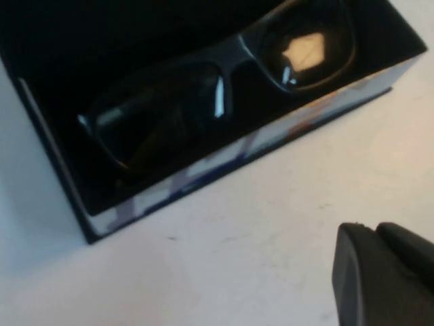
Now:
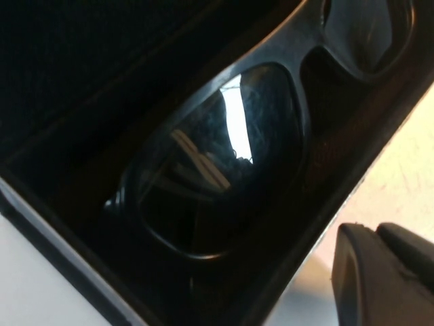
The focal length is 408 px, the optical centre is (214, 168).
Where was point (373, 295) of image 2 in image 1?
on the gripper
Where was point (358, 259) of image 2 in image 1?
on the gripper
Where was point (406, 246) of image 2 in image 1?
on the gripper
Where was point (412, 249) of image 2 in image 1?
on the gripper
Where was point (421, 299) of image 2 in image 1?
on the gripper
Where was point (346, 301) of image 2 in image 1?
on the gripper
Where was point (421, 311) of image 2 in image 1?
on the gripper
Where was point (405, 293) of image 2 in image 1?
on the gripper
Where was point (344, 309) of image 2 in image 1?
on the gripper
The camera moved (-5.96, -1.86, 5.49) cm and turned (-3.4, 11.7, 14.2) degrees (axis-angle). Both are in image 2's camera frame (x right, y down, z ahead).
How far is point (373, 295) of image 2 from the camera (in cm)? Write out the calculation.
Match in image 1: it moves with the camera, so can't triangulate
Depth ≈ 7.6 cm
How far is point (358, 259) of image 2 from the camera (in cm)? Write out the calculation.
Match in image 1: it moves with the camera, so can't triangulate
Depth ≈ 9.1 cm
